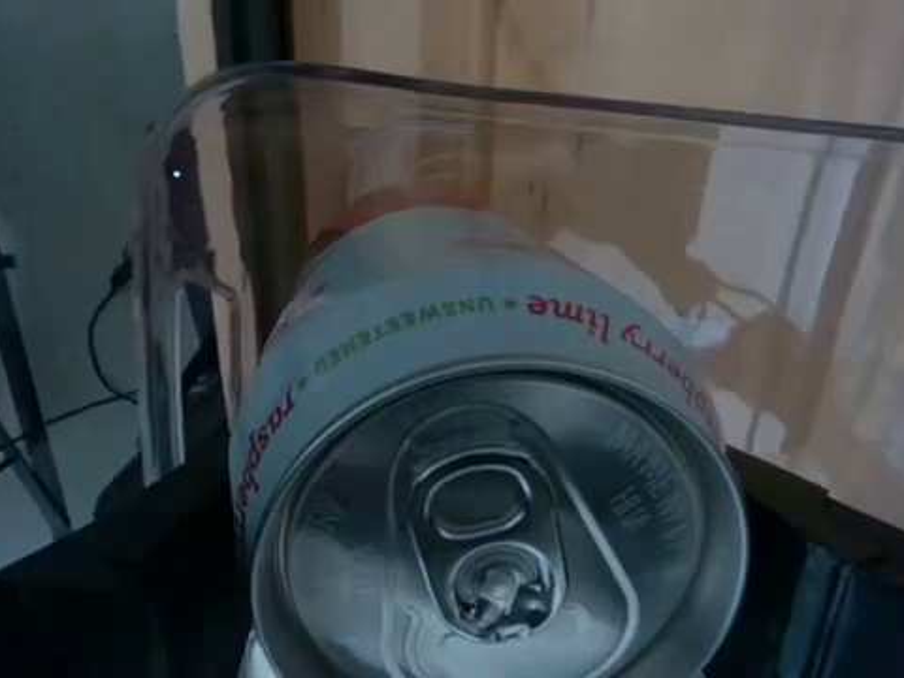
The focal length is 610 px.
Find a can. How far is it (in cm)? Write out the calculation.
Pixel: (490, 511)
Endpoints: (236, 434), (718, 434)
Size in the image = 718 - 236 = 482 px
True size ~ 5.9 cm
Distance = focal length * true size / size in the image = 610 * 5.9 / 482 = 7.5 cm
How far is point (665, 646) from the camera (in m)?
0.078
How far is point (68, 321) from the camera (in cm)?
138.8
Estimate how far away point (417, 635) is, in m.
0.078
